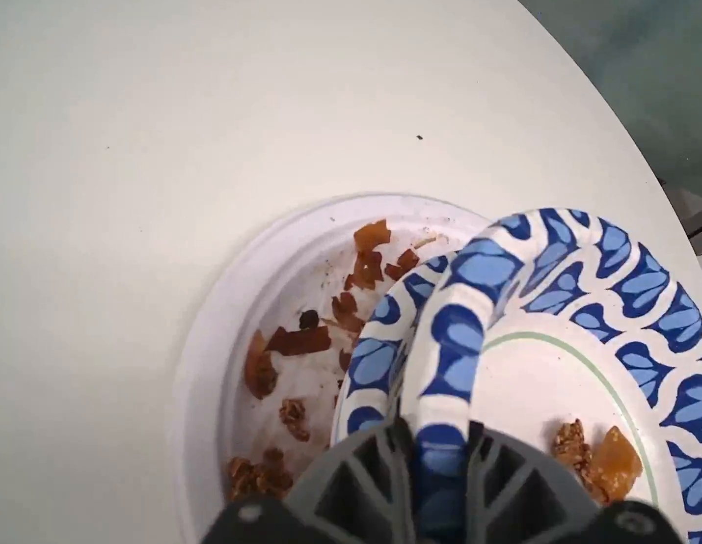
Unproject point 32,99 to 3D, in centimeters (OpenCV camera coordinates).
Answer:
(-14.6, -7.8, 21.4)

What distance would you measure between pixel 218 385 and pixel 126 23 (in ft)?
0.676

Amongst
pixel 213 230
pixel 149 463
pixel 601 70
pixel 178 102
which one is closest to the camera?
pixel 149 463

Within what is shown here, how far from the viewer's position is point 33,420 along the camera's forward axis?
0.532 ft

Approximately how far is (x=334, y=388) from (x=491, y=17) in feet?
1.456

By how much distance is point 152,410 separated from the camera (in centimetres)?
18.1

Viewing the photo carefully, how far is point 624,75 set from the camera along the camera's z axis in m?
0.907

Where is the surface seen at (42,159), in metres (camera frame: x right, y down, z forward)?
(-0.132, -0.048, 0.206)

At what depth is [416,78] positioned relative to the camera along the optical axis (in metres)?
0.359

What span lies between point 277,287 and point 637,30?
94.4cm

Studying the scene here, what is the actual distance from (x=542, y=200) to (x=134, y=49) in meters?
0.294

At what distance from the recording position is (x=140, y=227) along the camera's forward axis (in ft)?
0.696

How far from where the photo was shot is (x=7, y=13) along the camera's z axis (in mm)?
227

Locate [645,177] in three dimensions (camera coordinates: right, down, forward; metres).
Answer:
(0.325, -0.110, 0.483)

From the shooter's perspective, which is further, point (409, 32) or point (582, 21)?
point (582, 21)

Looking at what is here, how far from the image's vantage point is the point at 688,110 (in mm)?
1011

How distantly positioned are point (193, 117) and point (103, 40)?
0.064 meters

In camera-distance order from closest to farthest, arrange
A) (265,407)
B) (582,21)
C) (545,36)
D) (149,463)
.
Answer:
(149,463) → (265,407) → (545,36) → (582,21)

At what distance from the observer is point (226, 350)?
184 millimetres

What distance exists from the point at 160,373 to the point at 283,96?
174 millimetres

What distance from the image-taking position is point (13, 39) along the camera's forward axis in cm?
22.2
